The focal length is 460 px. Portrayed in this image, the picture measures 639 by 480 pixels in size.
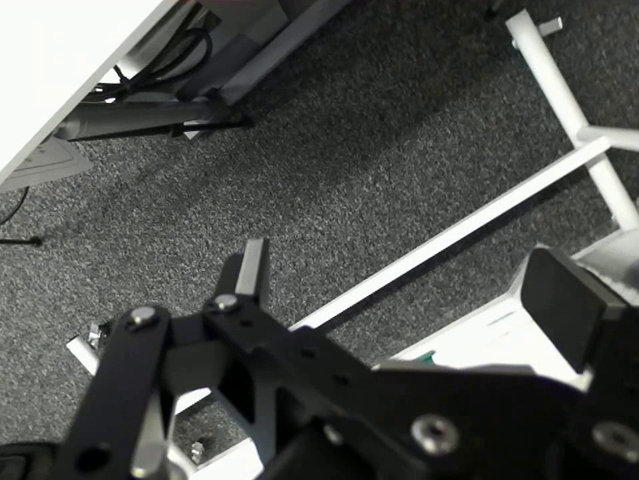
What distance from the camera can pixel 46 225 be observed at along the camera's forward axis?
1178mm

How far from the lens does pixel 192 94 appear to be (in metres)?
1.018

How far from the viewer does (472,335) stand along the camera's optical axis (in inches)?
18.62

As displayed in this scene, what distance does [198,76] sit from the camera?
39.66 inches

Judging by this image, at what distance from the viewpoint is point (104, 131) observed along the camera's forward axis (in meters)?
0.529

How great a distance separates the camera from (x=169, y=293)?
3.978 ft

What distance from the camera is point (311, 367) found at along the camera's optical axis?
0.091 m

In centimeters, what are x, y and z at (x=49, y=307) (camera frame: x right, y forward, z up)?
(-77.2, 124.4, -19.2)

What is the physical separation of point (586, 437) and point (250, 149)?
3.517 feet

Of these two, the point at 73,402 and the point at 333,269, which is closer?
the point at 333,269

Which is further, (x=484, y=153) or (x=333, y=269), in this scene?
(x=333, y=269)

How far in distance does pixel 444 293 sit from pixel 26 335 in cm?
118.8

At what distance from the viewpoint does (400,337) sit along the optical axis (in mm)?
1214

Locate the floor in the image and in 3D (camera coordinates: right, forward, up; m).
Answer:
[327,200], at (0.019, 1.122, 0.097)

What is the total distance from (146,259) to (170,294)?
11.6cm

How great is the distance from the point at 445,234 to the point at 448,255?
23.3 centimetres

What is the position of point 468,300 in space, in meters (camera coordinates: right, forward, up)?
(0.370, 1.178, -0.151)

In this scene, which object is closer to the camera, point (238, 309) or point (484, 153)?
point (238, 309)
